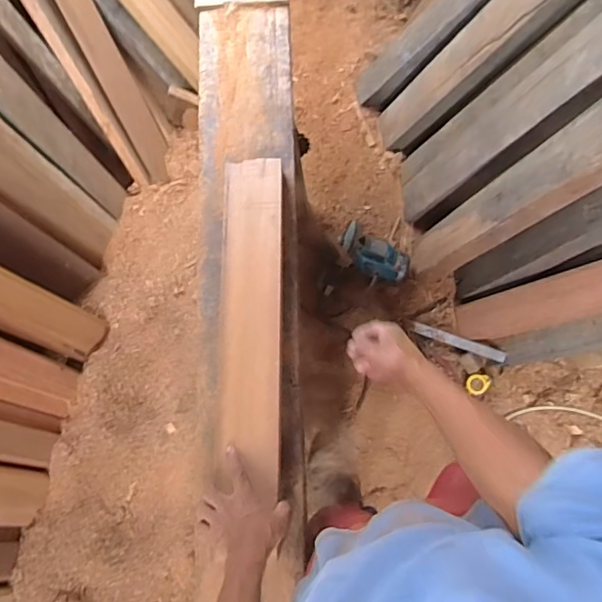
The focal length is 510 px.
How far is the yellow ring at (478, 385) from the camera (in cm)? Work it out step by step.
Edges: (465, 384), (491, 384)
True size ≈ 7.4 cm
Apparent size = 491 - 465 = 26 px
Depth = focal length × true size / apparent size = 510 × 7.4 / 26 = 145.2 cm
